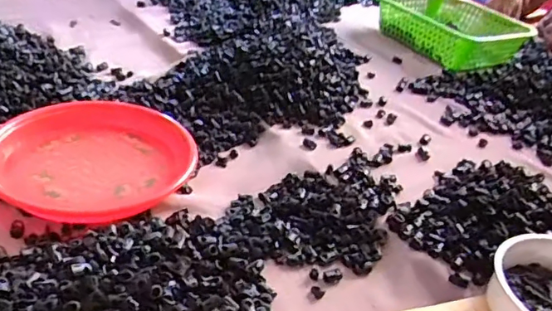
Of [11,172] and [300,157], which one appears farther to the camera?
[300,157]

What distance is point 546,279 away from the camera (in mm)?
552

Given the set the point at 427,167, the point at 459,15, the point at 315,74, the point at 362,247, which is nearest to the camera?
the point at 362,247

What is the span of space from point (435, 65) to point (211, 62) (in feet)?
1.496

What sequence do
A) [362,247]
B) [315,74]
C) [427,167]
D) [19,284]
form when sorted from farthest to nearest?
[315,74], [427,167], [362,247], [19,284]

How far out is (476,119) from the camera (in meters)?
0.880

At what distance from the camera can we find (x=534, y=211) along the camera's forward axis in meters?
0.612

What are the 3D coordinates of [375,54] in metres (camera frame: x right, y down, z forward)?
(0.200, -0.204, 1.071)

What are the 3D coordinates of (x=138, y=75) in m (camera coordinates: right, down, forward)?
(-0.242, -0.140, 0.881)

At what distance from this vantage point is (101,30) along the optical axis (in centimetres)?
105.6

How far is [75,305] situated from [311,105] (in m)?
0.503

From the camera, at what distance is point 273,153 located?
2.399 feet

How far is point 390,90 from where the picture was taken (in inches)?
36.96

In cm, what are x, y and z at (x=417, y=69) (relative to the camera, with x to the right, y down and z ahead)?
(27.2, -16.6, 102.9)

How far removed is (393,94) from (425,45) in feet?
0.754

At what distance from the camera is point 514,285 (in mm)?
544

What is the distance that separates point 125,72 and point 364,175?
0.473 meters

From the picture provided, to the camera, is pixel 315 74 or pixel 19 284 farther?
pixel 315 74

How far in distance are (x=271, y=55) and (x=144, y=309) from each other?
528 millimetres

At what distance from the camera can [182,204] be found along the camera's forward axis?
24.06 inches

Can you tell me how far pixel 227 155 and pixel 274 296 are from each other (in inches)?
10.64

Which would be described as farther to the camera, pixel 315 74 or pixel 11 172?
pixel 315 74

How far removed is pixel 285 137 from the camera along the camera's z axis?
0.757 meters
